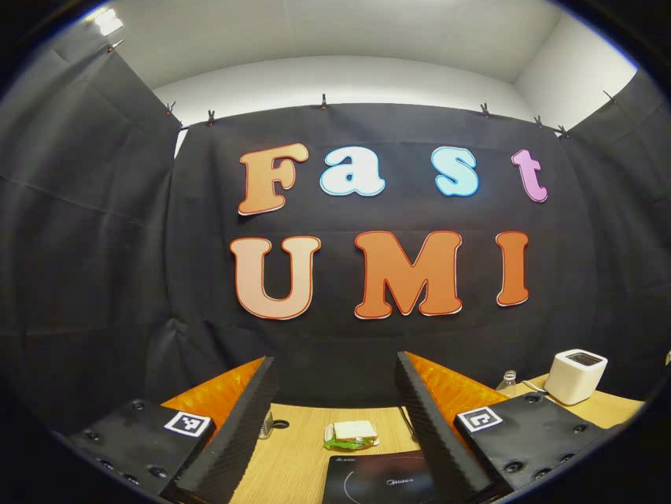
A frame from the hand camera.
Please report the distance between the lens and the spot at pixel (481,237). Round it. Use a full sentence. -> From the lens, the spot at pixel (481,237) is about 73 cm away.
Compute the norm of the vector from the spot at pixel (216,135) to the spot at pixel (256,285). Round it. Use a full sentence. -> The real-world distance between the spot at pixel (216,135) and the spot at pixel (256,285) is approximately 76 cm.
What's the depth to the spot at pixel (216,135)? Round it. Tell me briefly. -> The spot at pixel (216,135) sits 91 cm from the camera.
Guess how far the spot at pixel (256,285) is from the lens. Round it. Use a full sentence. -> The spot at pixel (256,285) has a depth from the camera of 78 cm.
